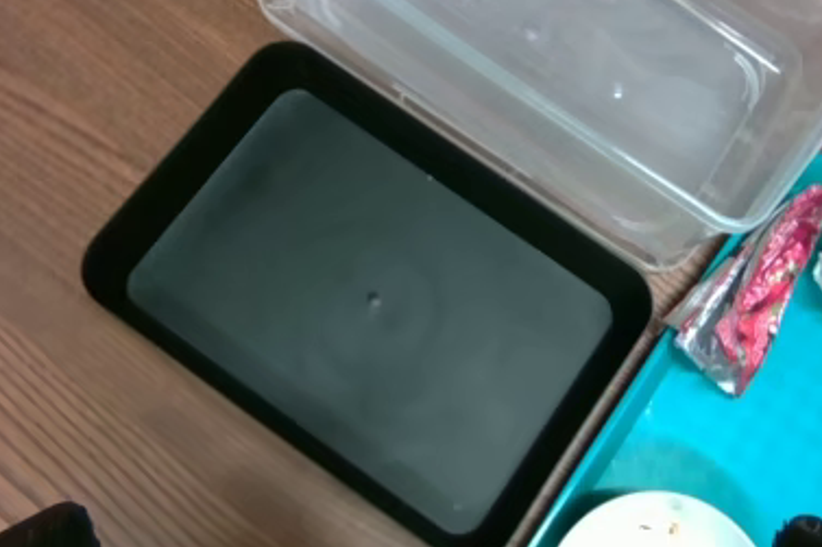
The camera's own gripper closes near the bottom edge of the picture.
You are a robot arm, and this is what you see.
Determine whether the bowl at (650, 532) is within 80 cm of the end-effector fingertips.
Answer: Yes
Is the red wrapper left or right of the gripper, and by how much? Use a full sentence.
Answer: For the fingers to line up with the red wrapper, the hand should shift 16.3 cm to the right.
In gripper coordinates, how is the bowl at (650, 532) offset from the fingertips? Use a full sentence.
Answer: The TCP reaches the bowl at (650, 532) after a tool-frame translation of 11.6 cm to the right, 21.3 cm down and 21.8 cm forward.
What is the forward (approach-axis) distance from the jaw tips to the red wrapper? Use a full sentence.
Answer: To be level with the red wrapper, the gripper must still advance 28.4 cm.
